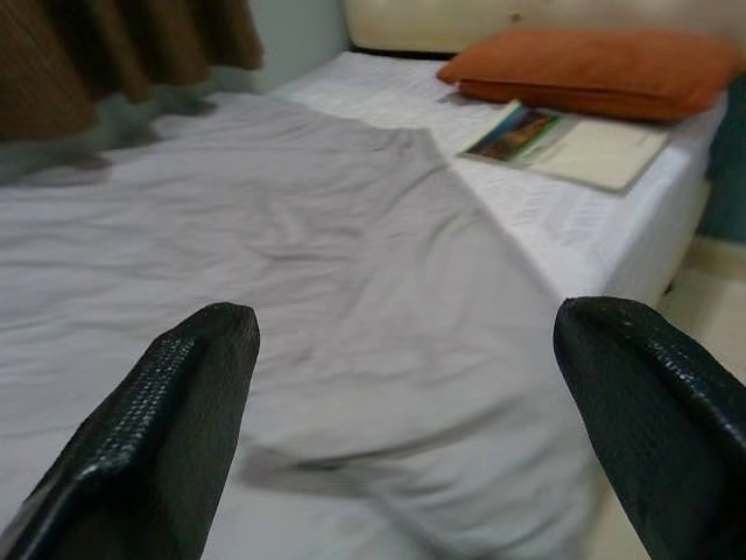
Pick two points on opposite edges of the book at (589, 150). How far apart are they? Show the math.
Actual size ~ 27.5 cm
Edge pixels: (485, 131), (651, 162)
Apparent size = sqrt((651 - 485)**2 + (162 - 131)**2) = 169 px
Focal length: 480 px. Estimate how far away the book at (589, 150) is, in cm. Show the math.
Distance from the camera = focal length * actual size / apparent size = 480 * 27.5 / 169 = 78.1 cm
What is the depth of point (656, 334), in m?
0.074
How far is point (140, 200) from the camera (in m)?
0.817
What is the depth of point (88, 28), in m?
0.842
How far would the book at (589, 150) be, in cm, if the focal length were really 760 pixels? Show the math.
Distance from the camera = focal length * actual size / apparent size = 760 * 27.5 / 169 = 123.7 cm
